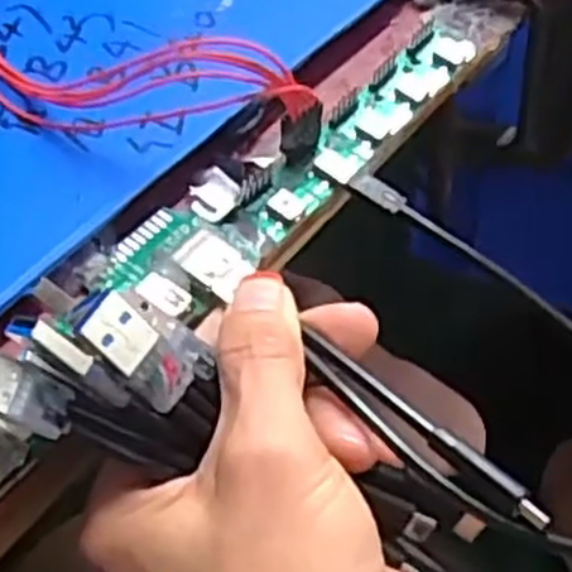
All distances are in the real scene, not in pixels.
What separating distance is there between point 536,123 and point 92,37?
15.8 centimetres

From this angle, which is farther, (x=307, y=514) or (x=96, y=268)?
(x=96, y=268)

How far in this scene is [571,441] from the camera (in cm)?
101.2

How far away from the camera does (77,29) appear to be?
30.0 centimetres

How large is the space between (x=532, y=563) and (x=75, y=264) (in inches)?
30.60

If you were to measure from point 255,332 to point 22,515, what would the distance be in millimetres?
72

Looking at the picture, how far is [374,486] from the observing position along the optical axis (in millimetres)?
234

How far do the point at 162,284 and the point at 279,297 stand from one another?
0.031m

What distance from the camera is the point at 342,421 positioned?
0.744 feet

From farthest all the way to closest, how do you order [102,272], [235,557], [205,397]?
[102,272] → [205,397] → [235,557]

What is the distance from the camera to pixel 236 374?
21.4 cm

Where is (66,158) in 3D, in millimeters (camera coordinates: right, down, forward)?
(-62, -36, 268)

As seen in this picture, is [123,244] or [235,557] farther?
[123,244]

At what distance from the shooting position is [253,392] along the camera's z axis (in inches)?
8.22

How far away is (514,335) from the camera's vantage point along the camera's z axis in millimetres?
926

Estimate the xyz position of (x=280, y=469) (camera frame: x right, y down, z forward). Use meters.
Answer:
(-0.001, 0.037, 0.196)

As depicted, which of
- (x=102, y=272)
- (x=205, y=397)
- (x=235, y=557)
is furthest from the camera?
(x=102, y=272)

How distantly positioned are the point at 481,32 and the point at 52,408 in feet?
0.622

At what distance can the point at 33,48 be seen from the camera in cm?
29.6

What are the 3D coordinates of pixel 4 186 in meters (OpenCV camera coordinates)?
(-0.078, -0.028, 0.264)

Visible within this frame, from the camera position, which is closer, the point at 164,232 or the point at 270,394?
the point at 270,394

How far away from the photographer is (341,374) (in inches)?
9.20

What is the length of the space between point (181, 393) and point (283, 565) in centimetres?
4.3
